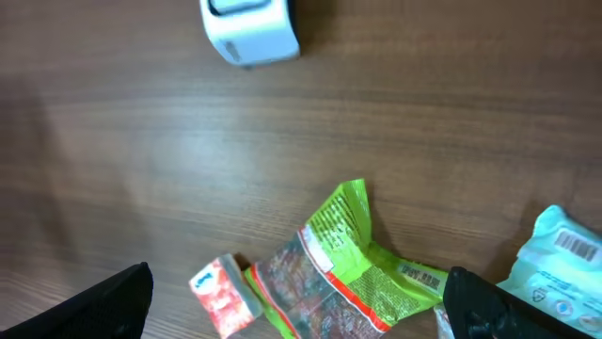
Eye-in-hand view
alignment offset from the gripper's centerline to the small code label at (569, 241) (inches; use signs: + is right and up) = (8, -3)
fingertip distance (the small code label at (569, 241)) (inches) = 10
